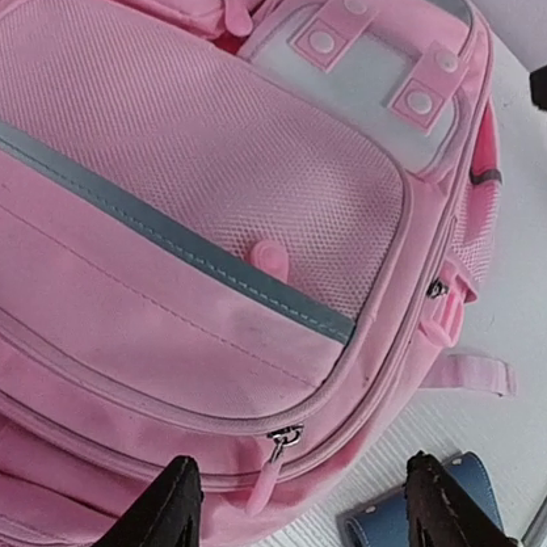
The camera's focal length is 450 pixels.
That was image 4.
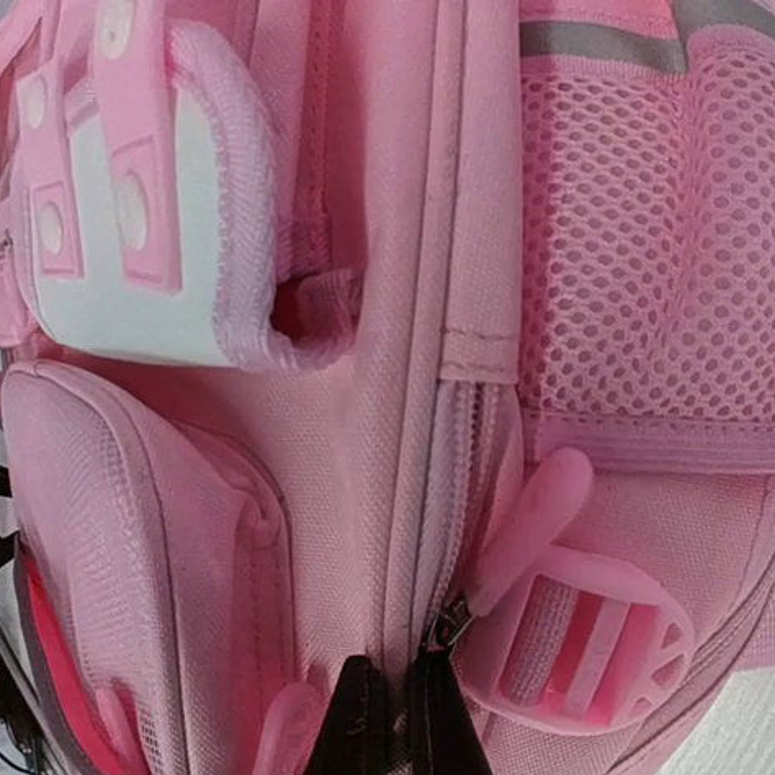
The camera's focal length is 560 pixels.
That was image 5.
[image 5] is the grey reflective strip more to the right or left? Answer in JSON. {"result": "right"}
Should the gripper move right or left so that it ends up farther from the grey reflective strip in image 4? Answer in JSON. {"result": "right"}
